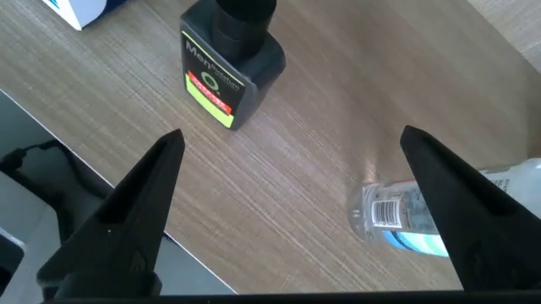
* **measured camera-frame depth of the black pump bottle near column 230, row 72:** 0.17m
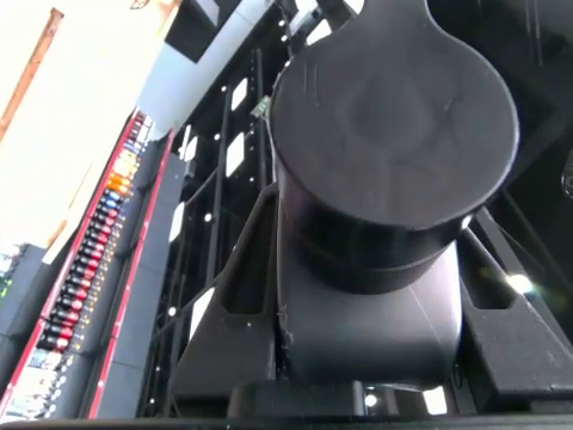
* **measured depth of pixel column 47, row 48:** 0.64m
